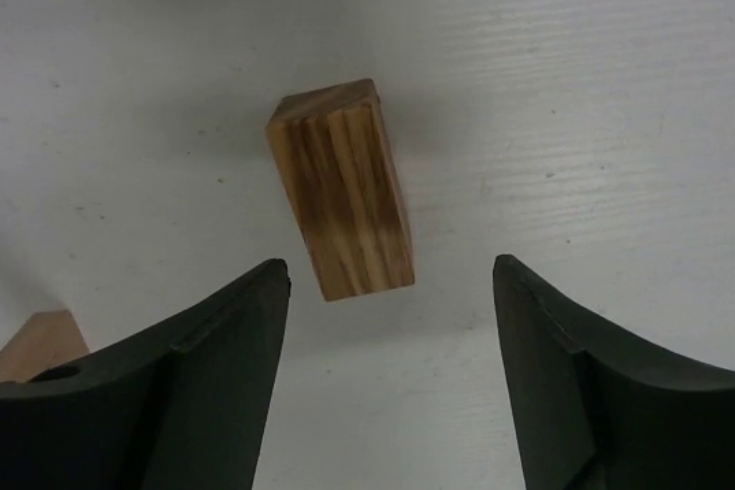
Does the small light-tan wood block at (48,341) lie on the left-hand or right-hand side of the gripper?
left
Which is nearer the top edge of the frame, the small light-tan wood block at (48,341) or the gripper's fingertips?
the gripper's fingertips
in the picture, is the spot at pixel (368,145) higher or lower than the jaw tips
higher
